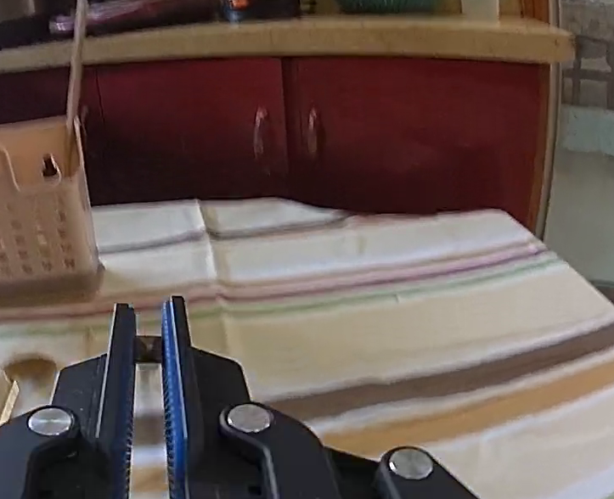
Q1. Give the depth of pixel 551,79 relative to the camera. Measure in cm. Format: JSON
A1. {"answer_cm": 68.3}

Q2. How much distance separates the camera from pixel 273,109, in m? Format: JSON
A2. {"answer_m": 0.740}

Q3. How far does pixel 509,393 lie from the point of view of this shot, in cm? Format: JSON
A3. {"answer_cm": 31.5}

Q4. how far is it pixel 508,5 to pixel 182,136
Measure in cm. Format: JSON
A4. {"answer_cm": 80.1}

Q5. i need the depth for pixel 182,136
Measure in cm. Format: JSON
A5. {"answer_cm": 81.0}

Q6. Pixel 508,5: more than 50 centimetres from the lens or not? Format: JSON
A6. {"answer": true}

